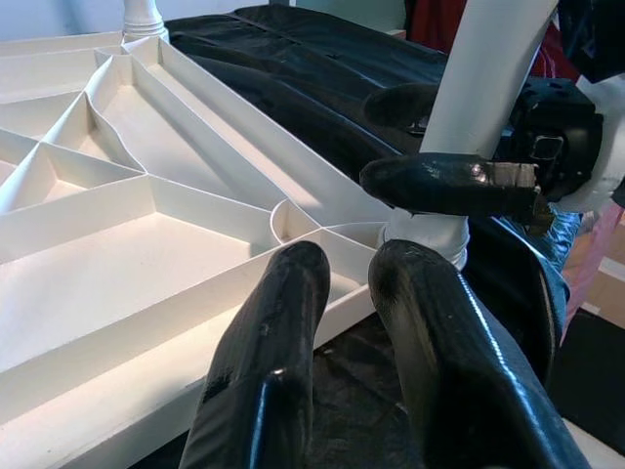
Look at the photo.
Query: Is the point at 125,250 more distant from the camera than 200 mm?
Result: yes
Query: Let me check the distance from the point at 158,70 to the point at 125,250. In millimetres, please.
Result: about 286 mm
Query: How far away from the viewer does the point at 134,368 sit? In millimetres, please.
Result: about 181 mm
